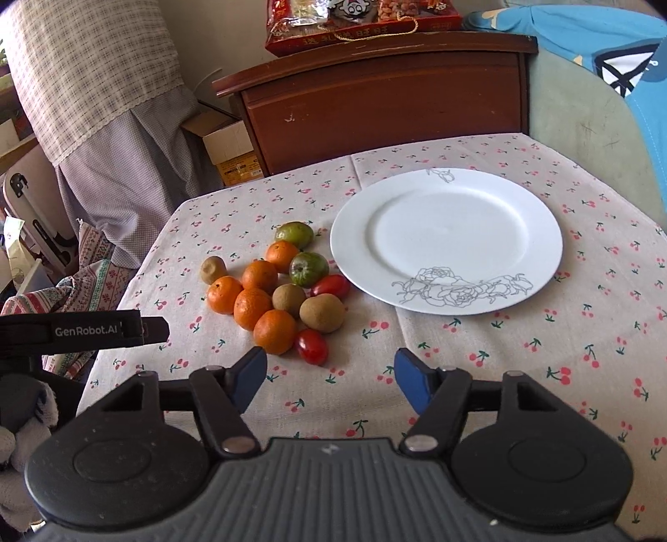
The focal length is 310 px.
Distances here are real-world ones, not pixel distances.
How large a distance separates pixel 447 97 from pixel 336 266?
0.33 m

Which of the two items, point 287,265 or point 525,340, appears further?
point 287,265

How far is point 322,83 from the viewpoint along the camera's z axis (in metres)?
0.38

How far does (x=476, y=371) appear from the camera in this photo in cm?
16.5

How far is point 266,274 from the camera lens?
245 millimetres

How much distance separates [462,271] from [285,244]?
148 millimetres

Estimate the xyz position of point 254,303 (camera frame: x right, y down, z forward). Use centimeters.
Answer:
(-5.4, 1.7, 22.0)

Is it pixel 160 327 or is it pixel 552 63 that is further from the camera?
pixel 552 63

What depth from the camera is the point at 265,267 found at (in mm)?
249

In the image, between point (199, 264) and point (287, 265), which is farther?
point (199, 264)

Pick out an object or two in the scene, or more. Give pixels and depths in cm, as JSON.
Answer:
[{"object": "round white plate", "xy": [446, 237], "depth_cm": 25.2}, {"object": "cherry-print table", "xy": [480, 346], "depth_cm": 17.5}]

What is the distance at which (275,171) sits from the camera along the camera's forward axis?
48.1 centimetres

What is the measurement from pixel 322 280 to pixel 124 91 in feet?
1.86

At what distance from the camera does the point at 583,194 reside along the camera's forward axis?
0.25m

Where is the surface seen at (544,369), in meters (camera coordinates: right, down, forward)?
(0.130, 0.054, 0.149)

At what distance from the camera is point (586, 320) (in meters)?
0.16

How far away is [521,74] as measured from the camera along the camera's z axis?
332mm

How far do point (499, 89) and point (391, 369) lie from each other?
1.465ft
